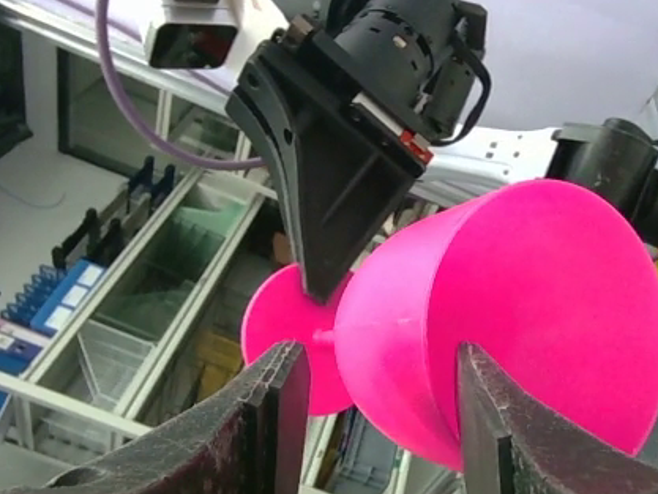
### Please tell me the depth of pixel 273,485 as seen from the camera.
It's 10.8 centimeters away.

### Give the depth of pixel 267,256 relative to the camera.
Its depth is about 295.6 centimeters.

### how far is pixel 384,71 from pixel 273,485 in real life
26.2 centimeters

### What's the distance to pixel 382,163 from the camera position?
31.5 centimeters.

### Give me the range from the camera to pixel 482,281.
It's roughly 15.3 centimeters from the lens.

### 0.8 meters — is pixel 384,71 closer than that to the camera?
yep

